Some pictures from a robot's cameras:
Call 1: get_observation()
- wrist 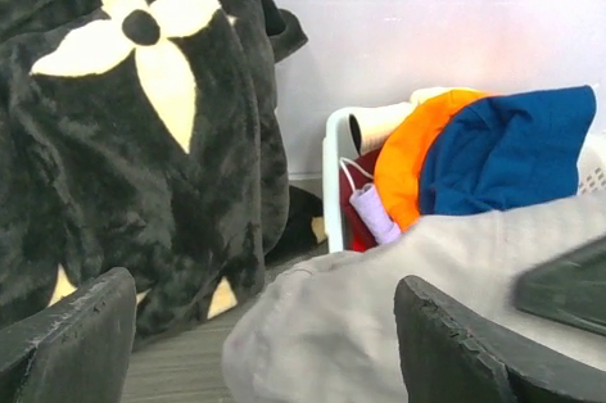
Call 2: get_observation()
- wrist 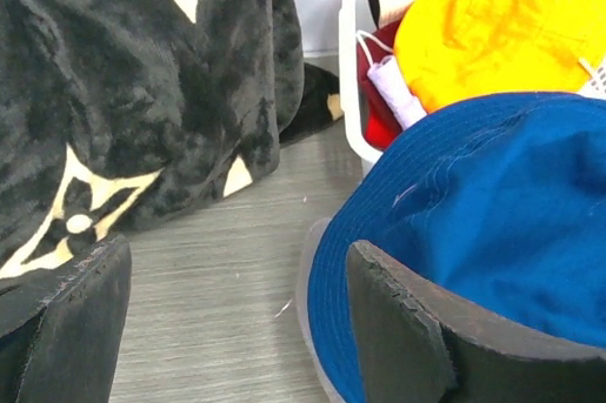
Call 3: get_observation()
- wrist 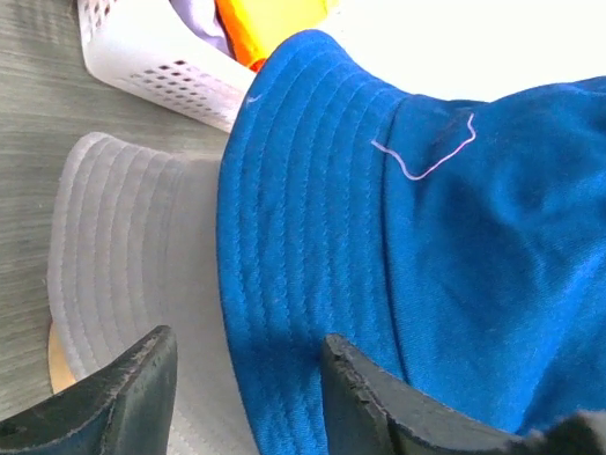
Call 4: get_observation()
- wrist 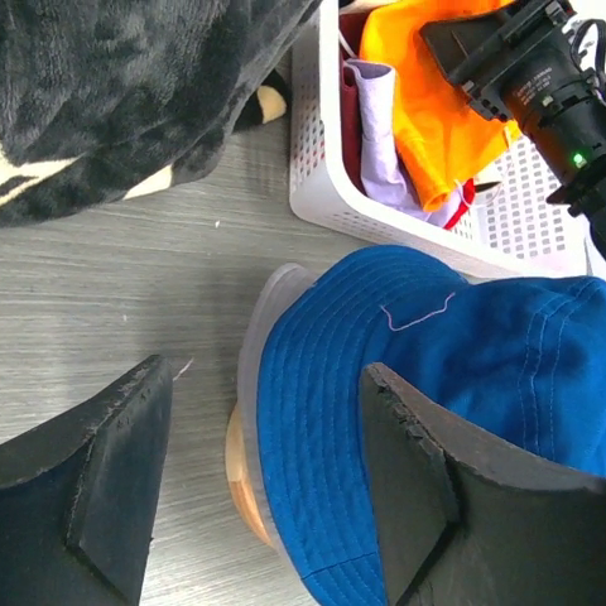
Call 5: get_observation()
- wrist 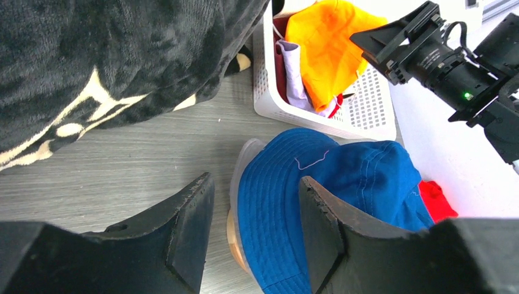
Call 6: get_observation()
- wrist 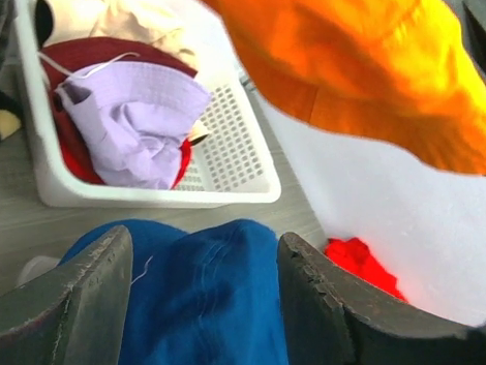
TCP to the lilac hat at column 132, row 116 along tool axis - 0.35m.
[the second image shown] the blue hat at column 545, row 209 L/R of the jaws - Right.
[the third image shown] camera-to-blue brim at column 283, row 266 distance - 0.16m.
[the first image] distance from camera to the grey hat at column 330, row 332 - 0.21m.
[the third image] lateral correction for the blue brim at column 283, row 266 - Right.
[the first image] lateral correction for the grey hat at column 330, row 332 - Right.
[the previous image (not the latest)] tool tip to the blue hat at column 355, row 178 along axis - 0.05m.
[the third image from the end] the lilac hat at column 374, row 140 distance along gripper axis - 0.29m.
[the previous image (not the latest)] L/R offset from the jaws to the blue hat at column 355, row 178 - 0.09m right.
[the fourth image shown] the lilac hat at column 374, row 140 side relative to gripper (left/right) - Right.
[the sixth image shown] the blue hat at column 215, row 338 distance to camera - 0.23m.
